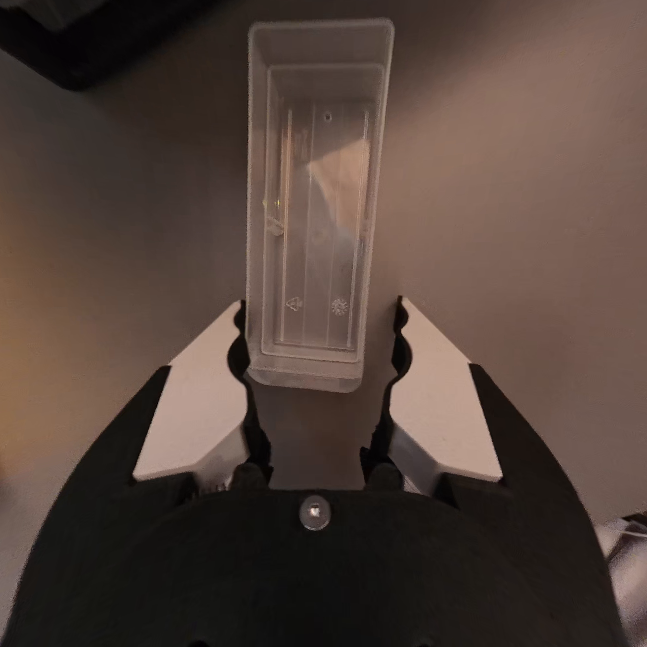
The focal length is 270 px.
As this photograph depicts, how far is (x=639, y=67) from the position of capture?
4.88 inches

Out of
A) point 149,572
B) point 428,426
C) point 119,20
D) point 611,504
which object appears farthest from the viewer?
point 611,504

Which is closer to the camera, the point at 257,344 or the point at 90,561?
the point at 90,561

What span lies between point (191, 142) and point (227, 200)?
0.04 m

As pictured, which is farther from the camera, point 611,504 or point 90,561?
point 611,504

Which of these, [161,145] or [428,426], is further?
[161,145]

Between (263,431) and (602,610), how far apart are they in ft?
0.52

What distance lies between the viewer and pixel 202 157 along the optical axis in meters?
0.15

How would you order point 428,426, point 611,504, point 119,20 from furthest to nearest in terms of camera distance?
point 611,504 → point 119,20 → point 428,426

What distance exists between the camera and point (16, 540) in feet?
0.72

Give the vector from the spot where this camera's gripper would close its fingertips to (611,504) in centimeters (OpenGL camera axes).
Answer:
(16.7, -11.9, -0.4)

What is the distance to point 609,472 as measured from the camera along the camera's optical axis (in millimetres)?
154

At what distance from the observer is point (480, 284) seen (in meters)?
0.15

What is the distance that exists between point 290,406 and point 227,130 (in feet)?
0.54

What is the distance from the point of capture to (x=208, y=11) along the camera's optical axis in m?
0.14

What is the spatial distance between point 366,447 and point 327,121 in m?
0.18

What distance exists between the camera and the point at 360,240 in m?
0.15

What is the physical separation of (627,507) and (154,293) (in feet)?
1.01

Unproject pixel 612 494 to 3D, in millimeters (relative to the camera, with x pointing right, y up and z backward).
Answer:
(166, -98, -156)

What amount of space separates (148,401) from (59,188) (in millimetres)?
178

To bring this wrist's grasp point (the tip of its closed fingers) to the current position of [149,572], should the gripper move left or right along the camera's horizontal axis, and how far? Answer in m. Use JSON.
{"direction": "left", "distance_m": 0.027}

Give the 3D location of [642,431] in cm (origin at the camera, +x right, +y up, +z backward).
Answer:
(17.4, -5.9, -14.8)

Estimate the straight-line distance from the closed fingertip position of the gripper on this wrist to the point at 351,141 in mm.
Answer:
81

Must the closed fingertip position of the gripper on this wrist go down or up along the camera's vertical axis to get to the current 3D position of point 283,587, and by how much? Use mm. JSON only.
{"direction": "down", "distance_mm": 55}

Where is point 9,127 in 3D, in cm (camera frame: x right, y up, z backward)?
(-18.9, 11.8, -16.4)

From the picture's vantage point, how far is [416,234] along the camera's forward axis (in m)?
0.15

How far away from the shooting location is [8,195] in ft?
0.56
